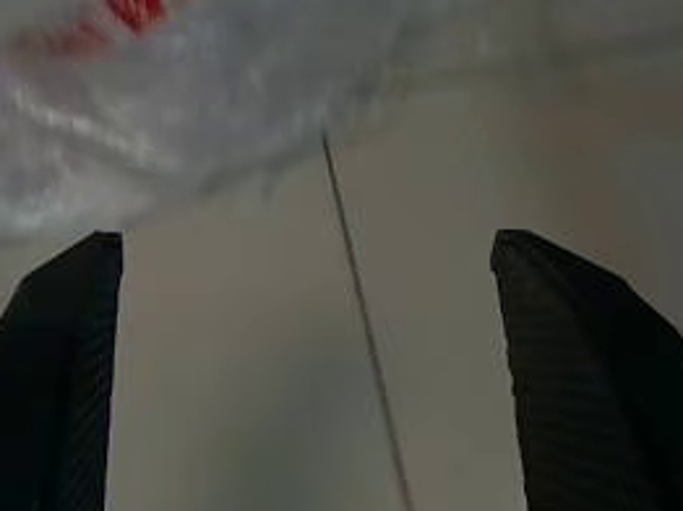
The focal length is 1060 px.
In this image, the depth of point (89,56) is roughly 0.67 metres.
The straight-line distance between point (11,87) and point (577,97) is 0.42 metres.
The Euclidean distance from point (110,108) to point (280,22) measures 0.13 metres.
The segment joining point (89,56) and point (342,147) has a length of 0.21 metres.
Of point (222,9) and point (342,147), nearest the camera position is point (222,9).
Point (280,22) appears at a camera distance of 0.70 metres.
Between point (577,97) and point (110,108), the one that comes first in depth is point (110,108).
